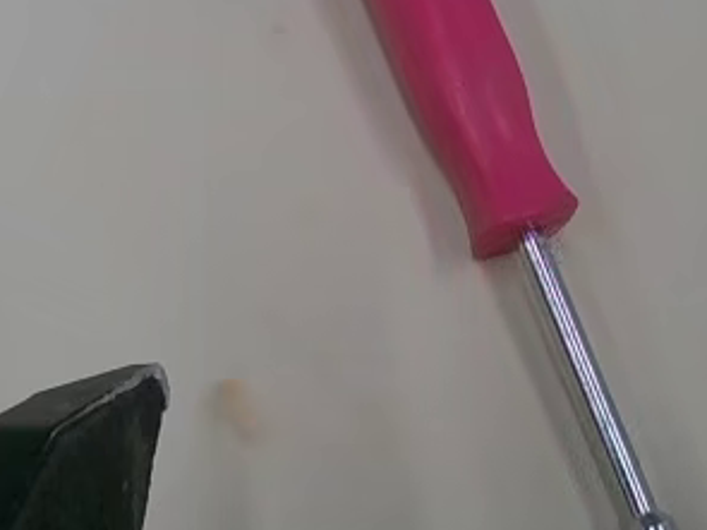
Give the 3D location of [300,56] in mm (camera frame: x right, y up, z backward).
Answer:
(-10, 41, -190)

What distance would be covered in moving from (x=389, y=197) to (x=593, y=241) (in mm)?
40

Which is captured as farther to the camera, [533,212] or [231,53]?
[231,53]

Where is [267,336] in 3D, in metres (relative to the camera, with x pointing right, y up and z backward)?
(-0.015, -0.013, -0.167)

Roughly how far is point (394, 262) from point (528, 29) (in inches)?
2.42

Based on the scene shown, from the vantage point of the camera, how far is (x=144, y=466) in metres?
0.10

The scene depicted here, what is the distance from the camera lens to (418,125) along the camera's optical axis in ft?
0.61

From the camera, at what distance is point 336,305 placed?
17.0 cm

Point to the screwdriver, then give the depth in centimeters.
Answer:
(470, 111), 17.0 centimeters

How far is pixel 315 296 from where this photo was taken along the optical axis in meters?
0.17

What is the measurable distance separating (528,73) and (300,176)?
5.3 centimetres

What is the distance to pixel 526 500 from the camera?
15.9 centimetres

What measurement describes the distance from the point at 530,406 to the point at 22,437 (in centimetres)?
10.8

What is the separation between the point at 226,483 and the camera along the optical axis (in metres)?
0.16

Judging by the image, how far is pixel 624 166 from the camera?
0.615 ft

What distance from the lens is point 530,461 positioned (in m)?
0.16
